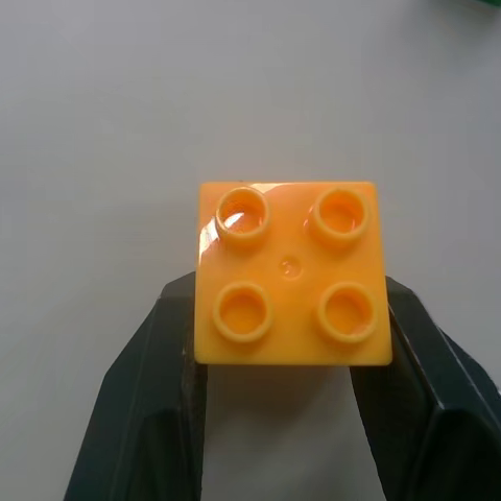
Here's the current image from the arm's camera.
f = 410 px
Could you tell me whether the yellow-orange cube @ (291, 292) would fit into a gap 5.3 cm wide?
Yep
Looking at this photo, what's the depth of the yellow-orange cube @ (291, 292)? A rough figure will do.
7 cm
